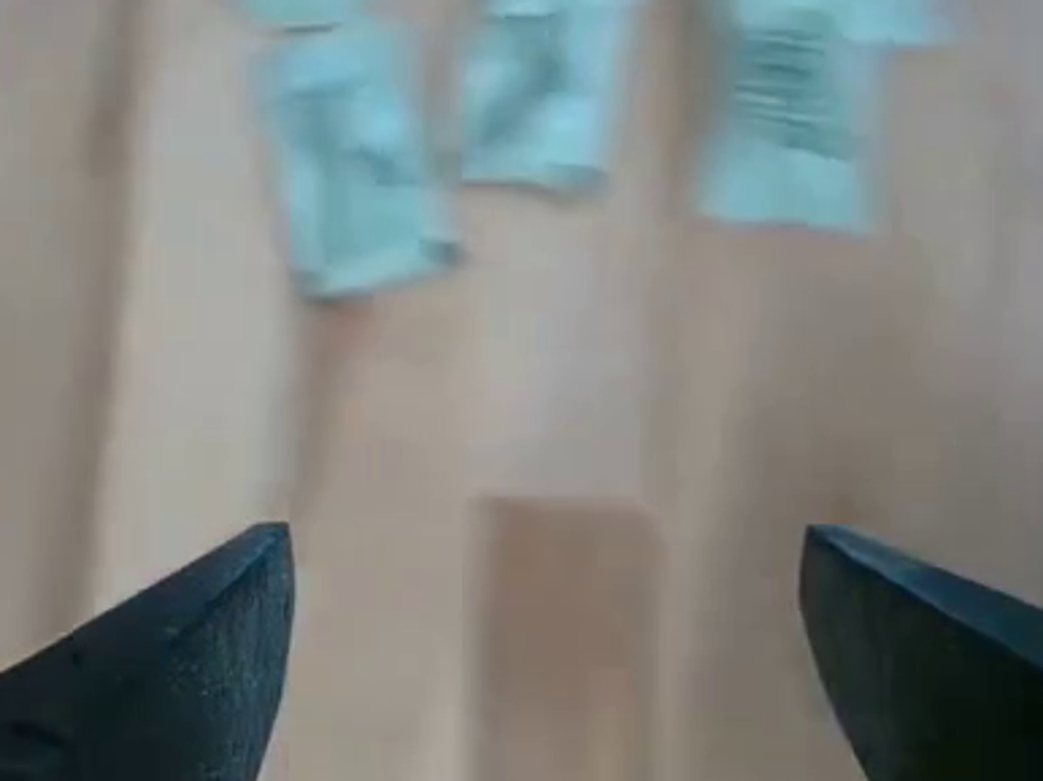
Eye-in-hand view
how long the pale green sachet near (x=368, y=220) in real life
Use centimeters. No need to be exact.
roughly 6 centimetres

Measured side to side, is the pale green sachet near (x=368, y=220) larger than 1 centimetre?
yes

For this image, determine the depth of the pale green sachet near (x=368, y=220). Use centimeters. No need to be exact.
roughly 20 centimetres

